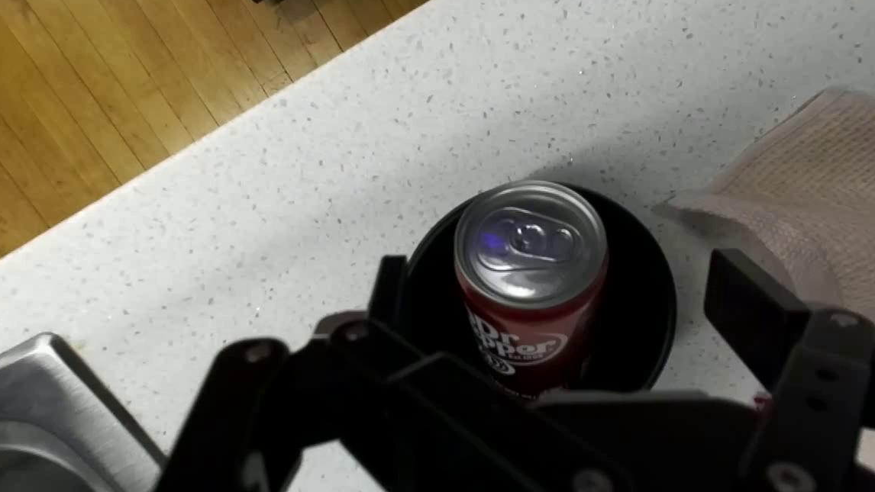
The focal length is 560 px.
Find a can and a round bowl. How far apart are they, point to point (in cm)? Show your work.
Can: at (534, 323), depth: about 20.5 cm
Round bowl: at (642, 302), depth: about 25.2 cm
Gap in the image plane: about 5.6 cm
Depth gap = 25.2 - 20.5 = 4.7 cm
Distance = sqrt(gap in the image plane^2 + depth gap^2) = sqrt(5.6^2 + 4.7^2) = 7.3 cm
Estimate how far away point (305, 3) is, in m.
1.169
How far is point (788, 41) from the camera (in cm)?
28.7
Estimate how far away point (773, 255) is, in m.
0.286
